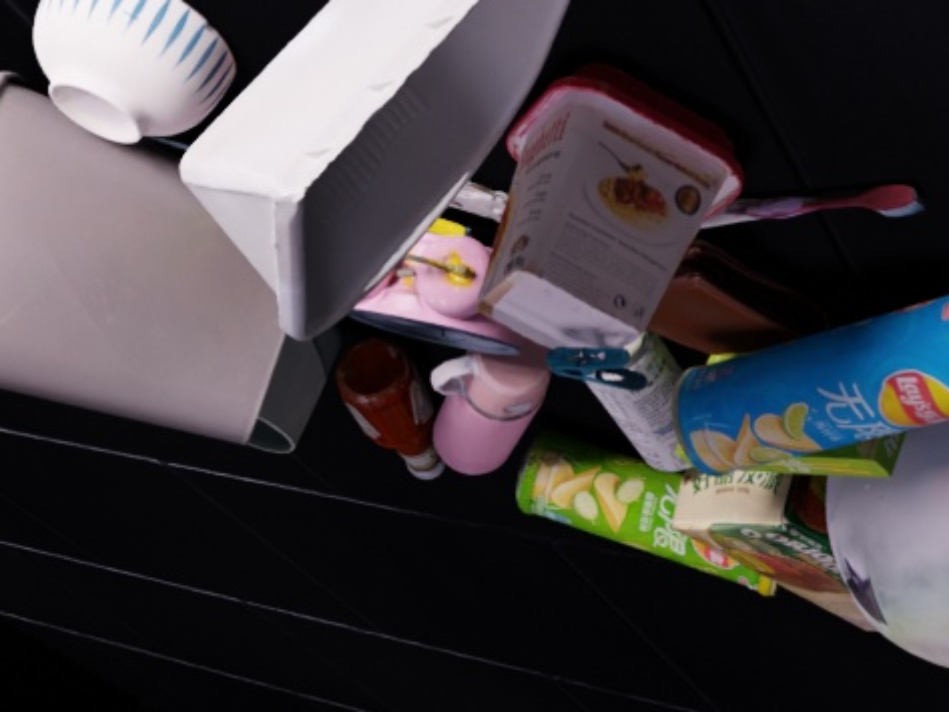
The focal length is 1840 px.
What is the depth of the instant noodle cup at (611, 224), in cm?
98.1
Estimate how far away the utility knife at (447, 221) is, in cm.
115.6
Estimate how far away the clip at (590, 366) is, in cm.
97.1
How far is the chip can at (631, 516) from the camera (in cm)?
144.8
